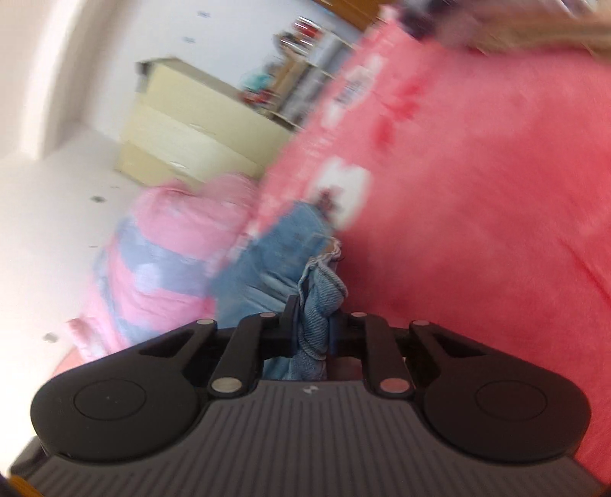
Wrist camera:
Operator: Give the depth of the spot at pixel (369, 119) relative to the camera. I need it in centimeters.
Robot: About 38.9 cm.
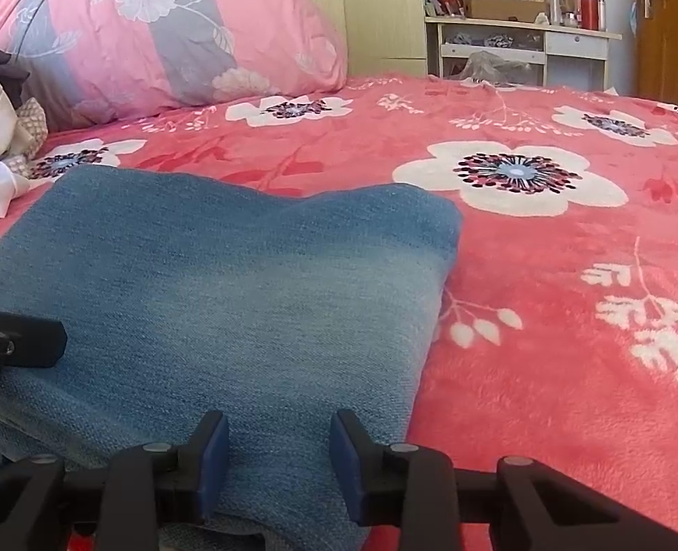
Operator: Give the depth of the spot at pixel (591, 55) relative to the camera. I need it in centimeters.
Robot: About 192.9 cm.
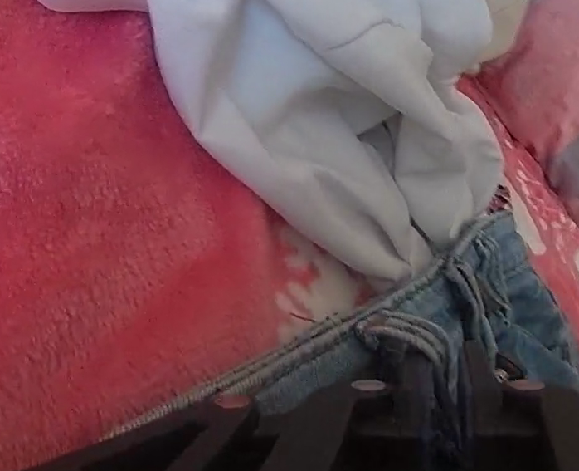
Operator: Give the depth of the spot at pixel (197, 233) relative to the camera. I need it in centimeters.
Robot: About 15.2 cm.
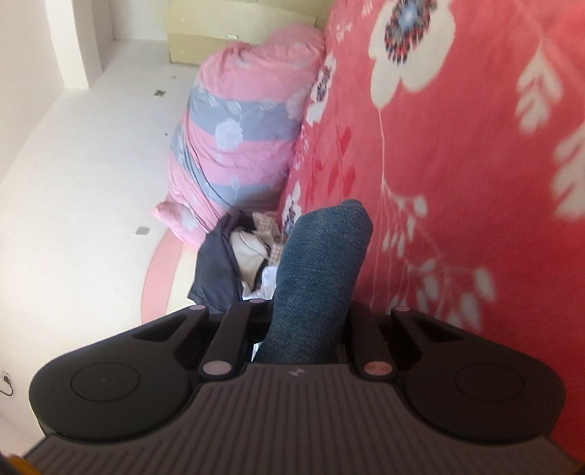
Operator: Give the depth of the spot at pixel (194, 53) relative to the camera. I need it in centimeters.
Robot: About 195.4 cm.
